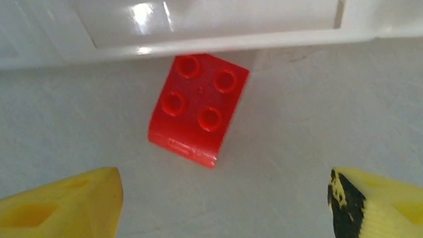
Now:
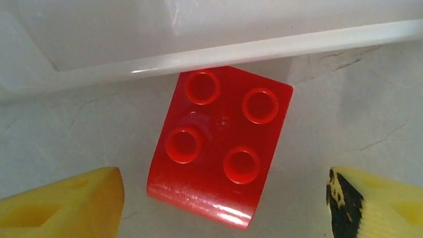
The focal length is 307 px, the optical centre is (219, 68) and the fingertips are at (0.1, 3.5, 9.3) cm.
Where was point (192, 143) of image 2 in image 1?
[179, 103]
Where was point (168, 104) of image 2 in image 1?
[165, 77]
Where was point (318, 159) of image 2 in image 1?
[270, 125]
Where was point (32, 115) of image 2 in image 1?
[71, 81]
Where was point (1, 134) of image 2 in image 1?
[49, 93]
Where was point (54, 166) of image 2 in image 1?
[85, 118]
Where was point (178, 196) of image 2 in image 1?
[168, 140]
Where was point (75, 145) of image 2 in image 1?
[100, 104]
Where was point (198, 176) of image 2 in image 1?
[182, 126]
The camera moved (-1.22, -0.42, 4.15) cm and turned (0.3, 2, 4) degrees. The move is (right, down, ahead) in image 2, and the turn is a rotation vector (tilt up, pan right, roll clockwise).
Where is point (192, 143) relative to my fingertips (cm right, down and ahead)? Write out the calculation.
Same point in image 1: (179, 103)
Lens distortion: small
Without the rotation = (179, 103) rotated by (-0.3, -2, -4) degrees = (171, 108)
Disparity in y = 108 - 143 = -35 px
Pixels from centre = 108 - 68 = 40 px
Depth = (focal length · move down - pixels from centre · move ahead) / disparity = (307 · (-0.42) - 40 · 4.15) / (-35) = (-128.94 - 166) / (-35) = -294.94 / (-35) = 8.4 cm
Right of the camera = (x - centre x) · depth / focal length = (192 - 219) · 8.4 / 307 = -0.7 cm
Down from the camera = (y - centre y) · depth / focal length = (143 - 68) · 8.4 / 307 = 2.1 cm
From the fingertips = (right, down, depth) - fingertips = (-0.7, 2.1, 8.4) - (0.1, 3.5, 9.3) = (-0.8, -1.4, -0.9) cm
Is that point where the fingertips would close? maybe
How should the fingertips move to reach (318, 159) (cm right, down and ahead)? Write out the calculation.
Same point in image 1: (270, 125)
Lens distortion: small
Without the rotation = (270, 125) rotated by (-0.3, -2, -4) degrees = (263, 123)
Disparity in x = 263 - 318 = -55 px
Pixels from centre = 263 - 219 = 44 px
Depth = (focal length · move right - pixels from centre · move ahead) / disparity = (307 · (-1.22) - 44 · 4.15) / (-55) = (-374.54 - 182.6) / (-55) = -557.14 / (-55) = 10.1 cm
Right of the camera = (x - centre x) · depth / focal length = (318 - 219) · 10.1 / 307 = 3.3 cm
Down from the camera = (y - centre y) · depth / focal length = (159 - 68) · 10.1 / 307 = 3.0 cm
From the fingertips = (right, down, depth) - fingertips = (3.3, 3.0, 10.1) - (0.1, 3.5, 9.3) = (3.2, -0.5, 0.8) cm
Is that point where the fingertips would close? maybe
